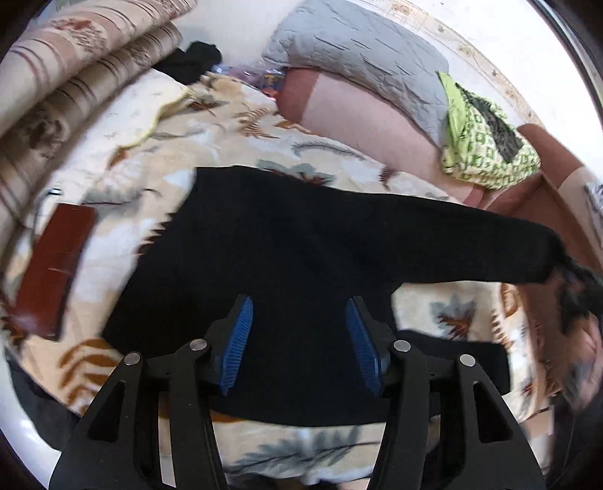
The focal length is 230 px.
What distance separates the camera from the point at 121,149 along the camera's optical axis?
0.259 m

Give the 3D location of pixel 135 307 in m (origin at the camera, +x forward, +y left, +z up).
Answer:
(0.167, 0.148, -0.054)

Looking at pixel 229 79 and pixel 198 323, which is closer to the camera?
pixel 198 323

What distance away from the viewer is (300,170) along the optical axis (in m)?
0.401

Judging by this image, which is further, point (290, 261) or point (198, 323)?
point (290, 261)

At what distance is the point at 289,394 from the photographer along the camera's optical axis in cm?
17.6

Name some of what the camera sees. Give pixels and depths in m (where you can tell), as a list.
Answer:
- dark red flat case (57, 264)
- leaf-patterned blanket (157, 176): 0.223 m
- green patterned cloth (485, 151): 0.480 m
- pink headboard (372, 117): 0.546 m
- grey pillow (361, 57): 0.436 m

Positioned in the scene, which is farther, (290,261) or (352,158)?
(352,158)

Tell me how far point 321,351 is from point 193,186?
0.235m

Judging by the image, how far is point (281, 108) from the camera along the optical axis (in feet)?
1.850

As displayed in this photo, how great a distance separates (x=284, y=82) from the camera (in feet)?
1.714

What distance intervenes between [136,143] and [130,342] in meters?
0.302

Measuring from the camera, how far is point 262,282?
0.730 ft

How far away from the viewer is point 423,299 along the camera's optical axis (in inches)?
12.70

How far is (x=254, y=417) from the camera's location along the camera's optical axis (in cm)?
16.1

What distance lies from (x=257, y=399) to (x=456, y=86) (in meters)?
0.902

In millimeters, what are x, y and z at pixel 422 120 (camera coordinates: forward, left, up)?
(523, -350, 362)

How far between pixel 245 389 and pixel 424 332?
10.07 inches
